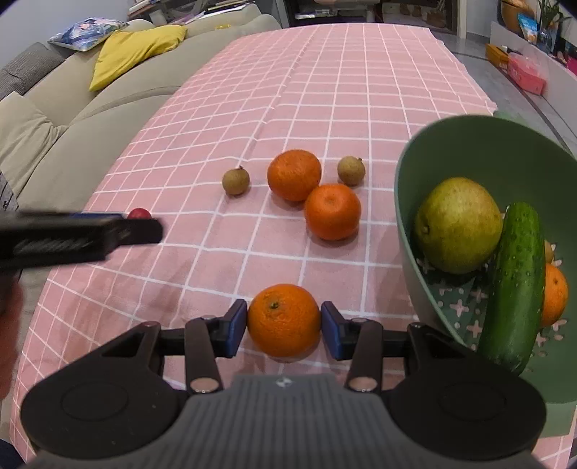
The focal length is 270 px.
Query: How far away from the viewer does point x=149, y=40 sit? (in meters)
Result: It's about 0.818 m away.
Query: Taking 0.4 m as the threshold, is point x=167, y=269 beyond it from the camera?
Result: No.
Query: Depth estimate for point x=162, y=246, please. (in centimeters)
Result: Roughly 24.5 cm.
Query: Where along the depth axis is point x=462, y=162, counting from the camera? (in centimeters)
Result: Roughly 16.6 cm.
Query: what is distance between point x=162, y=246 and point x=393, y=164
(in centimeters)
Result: They're about 24.0 cm apart.
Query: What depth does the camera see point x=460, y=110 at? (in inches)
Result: 10.9 in, roughly.
